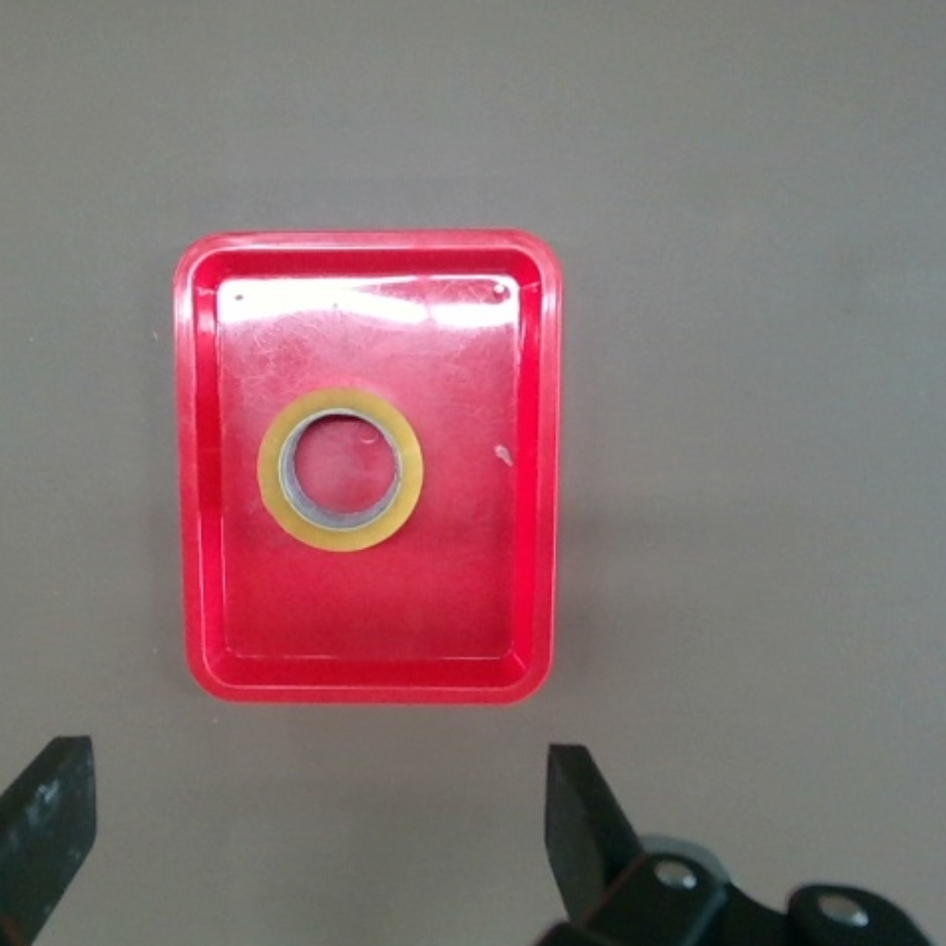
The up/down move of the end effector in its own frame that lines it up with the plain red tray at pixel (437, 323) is 12.7 cm up.
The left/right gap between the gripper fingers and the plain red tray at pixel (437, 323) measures 5.8 cm right.
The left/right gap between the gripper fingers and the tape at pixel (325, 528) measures 2.1 cm left.
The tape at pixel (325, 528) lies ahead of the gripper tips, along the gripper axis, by 36.4 cm.
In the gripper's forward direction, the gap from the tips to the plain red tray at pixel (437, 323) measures 41.0 cm.
